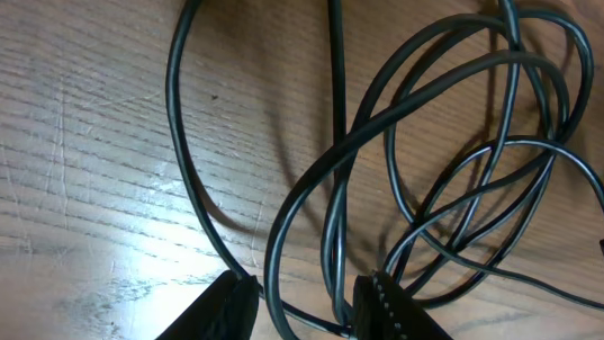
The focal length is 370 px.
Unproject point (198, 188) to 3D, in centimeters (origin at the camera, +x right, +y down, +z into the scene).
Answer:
(-4.6, 0.8, 16.4)

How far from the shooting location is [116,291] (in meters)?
0.175

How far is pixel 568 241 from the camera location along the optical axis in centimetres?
24.6

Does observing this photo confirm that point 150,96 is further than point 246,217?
No

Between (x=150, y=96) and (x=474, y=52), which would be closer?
(x=150, y=96)

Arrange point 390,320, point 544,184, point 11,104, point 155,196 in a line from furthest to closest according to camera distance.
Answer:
point 544,184 → point 155,196 → point 11,104 → point 390,320

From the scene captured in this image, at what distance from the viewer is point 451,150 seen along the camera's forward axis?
0.190 meters

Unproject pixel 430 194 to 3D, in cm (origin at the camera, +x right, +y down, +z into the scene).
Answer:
(6.9, 1.3, 19.7)

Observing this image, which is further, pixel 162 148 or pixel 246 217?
pixel 246 217

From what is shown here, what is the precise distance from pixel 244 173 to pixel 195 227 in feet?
0.115

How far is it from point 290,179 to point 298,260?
4.8 centimetres

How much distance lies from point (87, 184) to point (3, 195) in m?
0.030

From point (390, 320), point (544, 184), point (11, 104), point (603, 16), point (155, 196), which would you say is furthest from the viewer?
point (544, 184)

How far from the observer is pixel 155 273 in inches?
6.92

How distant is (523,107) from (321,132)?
0.113 m

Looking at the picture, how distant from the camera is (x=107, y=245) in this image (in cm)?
16.4

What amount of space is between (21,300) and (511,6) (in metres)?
0.252

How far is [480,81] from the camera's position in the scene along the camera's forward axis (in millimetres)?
178

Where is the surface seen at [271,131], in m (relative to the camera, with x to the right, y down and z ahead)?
(-0.013, -0.017, 0.162)

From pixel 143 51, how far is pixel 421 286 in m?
0.194

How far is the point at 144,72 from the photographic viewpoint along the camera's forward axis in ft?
0.458

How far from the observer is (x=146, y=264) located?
17.3 centimetres

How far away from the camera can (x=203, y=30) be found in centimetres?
13.9
